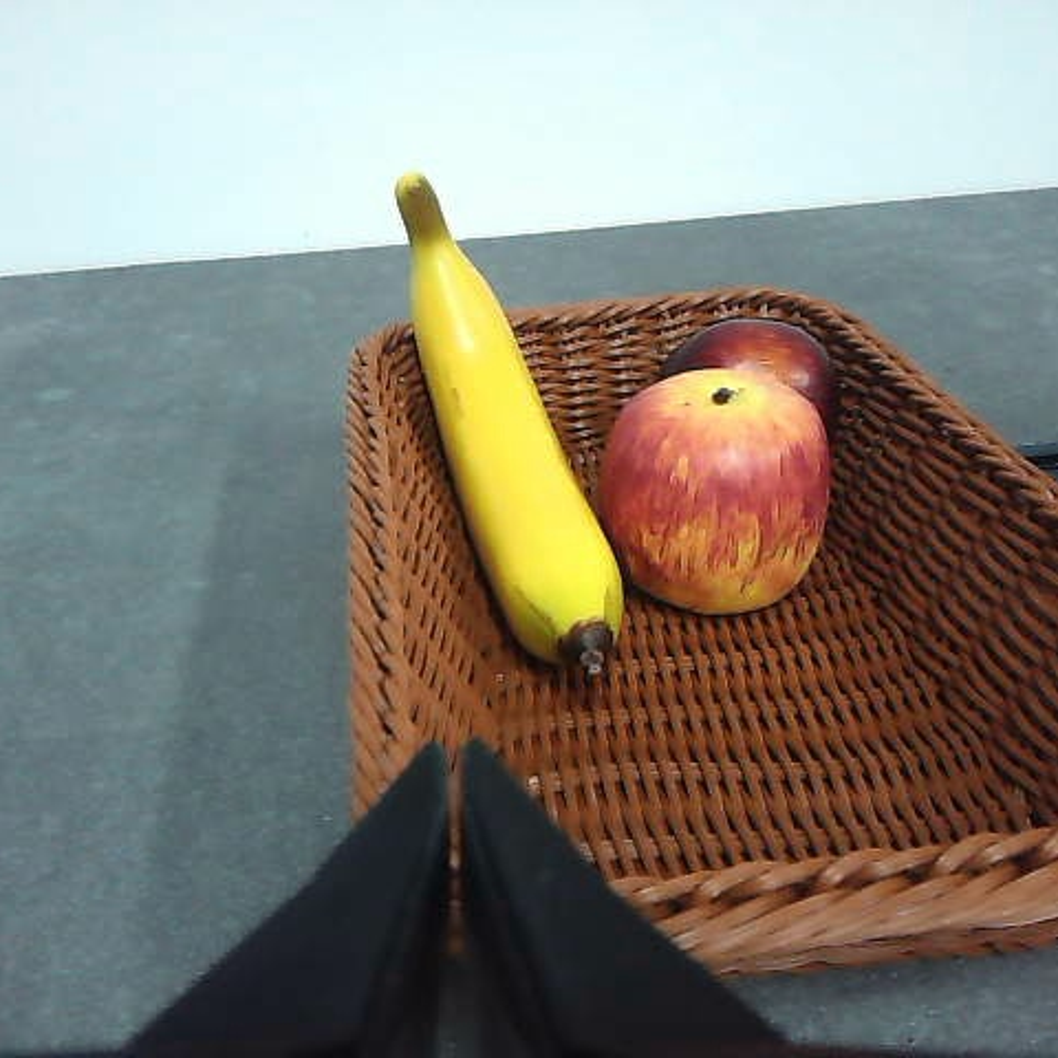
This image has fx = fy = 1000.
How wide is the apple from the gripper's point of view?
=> 2.7 in.
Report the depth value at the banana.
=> 12.8 in.
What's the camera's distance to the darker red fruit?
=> 13.6 in.
